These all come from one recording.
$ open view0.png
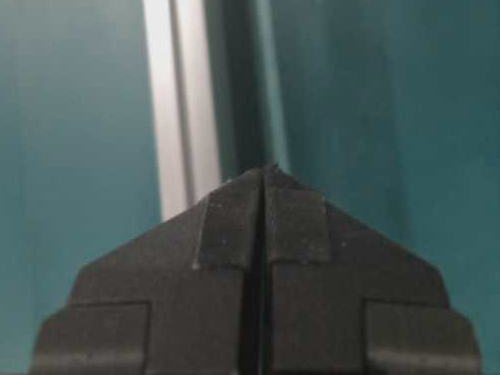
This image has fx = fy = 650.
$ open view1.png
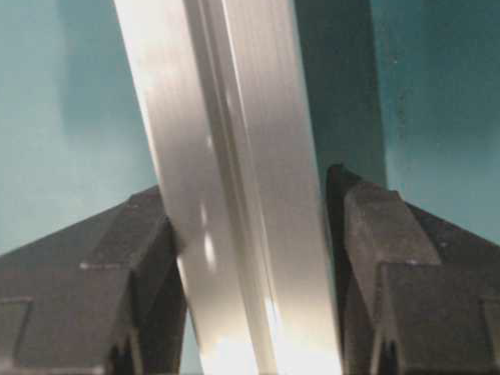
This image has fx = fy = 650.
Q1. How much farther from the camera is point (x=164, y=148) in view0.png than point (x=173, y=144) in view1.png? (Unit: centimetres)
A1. 22.4 cm.

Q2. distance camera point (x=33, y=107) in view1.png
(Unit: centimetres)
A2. 17.2 cm.

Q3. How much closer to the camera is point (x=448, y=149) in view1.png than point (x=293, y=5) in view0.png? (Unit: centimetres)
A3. 18.3 cm.

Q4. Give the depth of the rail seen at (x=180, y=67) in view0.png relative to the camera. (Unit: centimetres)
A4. 35.1 cm.

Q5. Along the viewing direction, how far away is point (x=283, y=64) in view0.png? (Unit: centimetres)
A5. 35.8 cm.

